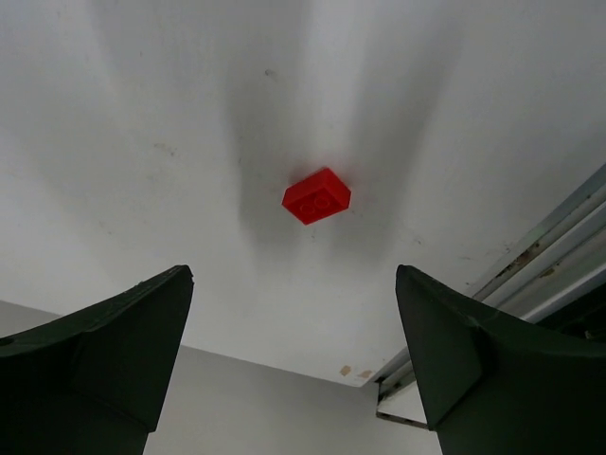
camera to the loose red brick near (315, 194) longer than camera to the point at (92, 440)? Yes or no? Yes
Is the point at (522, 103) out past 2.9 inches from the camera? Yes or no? Yes
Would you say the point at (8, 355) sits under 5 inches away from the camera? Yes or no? Yes
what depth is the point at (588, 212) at 5.5 inches
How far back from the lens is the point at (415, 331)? 4.9 inches
